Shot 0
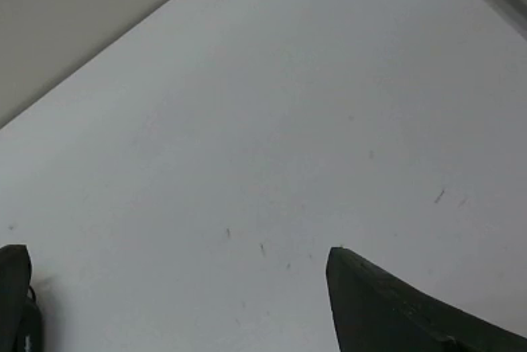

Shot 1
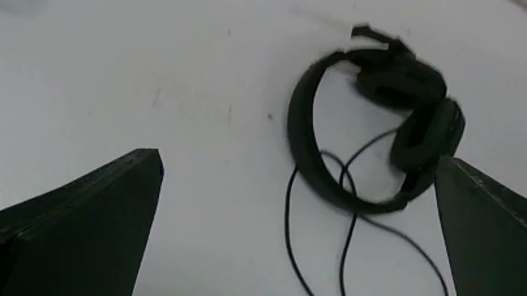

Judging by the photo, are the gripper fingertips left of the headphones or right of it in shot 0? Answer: right
